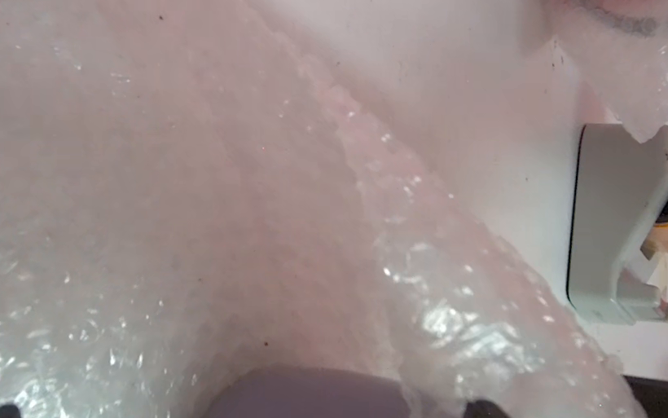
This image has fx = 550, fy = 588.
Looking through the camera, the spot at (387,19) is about 22.6 centimeters away.
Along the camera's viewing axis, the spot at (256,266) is 17.3 centimeters out.
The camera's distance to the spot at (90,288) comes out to 13.1 centimeters.
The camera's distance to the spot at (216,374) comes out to 16.3 centimeters.
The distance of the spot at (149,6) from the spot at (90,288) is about 7.1 centimeters.
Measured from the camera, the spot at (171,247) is 14.9 centimeters away.
